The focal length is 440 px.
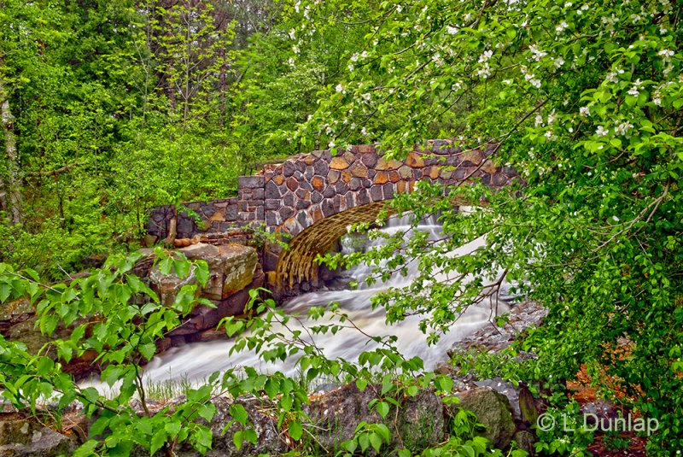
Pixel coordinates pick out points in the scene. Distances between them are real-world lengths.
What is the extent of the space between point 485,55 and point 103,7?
37.9 ft

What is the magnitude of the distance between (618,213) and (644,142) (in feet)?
2.34

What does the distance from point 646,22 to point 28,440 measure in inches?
128

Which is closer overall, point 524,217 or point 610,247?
point 610,247

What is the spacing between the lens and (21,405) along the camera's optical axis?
1.39 m

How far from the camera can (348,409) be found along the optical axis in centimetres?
242

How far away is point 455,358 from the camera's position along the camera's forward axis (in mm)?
3010

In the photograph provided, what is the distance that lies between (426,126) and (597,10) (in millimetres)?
1169

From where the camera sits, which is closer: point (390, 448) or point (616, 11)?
point (616, 11)

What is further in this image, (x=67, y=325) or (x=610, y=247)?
(x=610, y=247)

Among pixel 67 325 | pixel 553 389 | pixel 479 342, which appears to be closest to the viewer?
pixel 67 325

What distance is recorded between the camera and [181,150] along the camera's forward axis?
722 cm

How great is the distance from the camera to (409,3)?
106 inches

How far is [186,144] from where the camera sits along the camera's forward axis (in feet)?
24.2

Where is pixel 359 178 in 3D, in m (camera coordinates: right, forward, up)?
(0.30, 7.41, 0.84)

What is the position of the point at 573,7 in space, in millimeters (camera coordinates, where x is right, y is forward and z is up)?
(974, 1839, 929)

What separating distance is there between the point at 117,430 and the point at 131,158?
6.65 m

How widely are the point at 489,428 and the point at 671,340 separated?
44.7 inches

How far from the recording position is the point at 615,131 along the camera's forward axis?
5.10ft

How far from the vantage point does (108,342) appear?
146cm

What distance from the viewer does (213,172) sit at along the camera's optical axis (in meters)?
8.10

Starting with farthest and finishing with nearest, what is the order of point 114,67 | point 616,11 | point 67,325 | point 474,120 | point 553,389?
point 114,67, point 474,120, point 553,389, point 616,11, point 67,325

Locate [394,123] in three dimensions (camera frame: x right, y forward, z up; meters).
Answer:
(1.36, 11.37, 2.73)
